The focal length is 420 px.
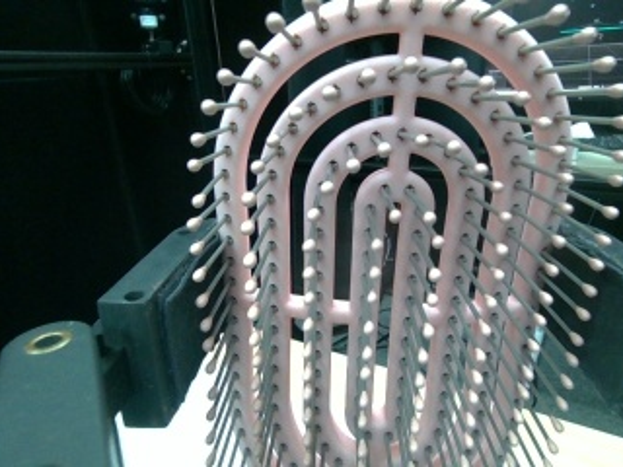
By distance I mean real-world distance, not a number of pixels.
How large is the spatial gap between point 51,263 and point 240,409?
3.980 feet

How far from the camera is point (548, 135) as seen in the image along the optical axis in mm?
81

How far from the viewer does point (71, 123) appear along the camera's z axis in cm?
111.9

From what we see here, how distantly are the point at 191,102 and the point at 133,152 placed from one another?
256 mm

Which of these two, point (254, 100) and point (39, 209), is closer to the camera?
point (254, 100)

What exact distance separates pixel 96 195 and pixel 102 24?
0.450m

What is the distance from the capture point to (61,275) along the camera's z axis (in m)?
1.162

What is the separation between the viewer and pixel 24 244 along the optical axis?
3.522 feet

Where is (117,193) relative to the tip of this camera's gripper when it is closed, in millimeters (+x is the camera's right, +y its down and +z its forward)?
(-579, -125, 1165)

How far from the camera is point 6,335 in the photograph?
3.502ft

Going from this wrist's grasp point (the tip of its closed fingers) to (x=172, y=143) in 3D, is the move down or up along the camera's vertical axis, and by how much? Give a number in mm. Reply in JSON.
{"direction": "up", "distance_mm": 300}

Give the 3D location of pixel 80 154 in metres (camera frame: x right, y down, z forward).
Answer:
(-0.603, -0.207, 1.159)

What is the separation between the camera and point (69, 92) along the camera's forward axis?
109.9 cm

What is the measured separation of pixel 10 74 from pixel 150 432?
940 mm

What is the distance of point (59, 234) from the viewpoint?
1144mm

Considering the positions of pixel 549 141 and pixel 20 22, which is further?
pixel 20 22

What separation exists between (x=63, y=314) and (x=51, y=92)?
0.568 m

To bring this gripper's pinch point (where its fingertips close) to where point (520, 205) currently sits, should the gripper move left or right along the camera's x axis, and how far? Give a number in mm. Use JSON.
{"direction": "right", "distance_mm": 26}

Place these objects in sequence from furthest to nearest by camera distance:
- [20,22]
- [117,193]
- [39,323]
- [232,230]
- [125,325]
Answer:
[117,193]
[39,323]
[20,22]
[232,230]
[125,325]

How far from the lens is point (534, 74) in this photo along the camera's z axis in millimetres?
78

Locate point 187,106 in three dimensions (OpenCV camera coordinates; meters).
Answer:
(-0.396, -0.413, 1.402)

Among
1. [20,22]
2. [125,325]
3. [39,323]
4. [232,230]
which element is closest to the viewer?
[125,325]

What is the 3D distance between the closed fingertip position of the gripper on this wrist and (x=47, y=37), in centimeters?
122.6

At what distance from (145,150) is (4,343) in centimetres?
62.0

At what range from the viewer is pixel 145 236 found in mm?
1376

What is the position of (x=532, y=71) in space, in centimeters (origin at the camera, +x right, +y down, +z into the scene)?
(4.3, -3.2, 7.8)

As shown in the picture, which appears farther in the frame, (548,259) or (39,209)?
(39,209)
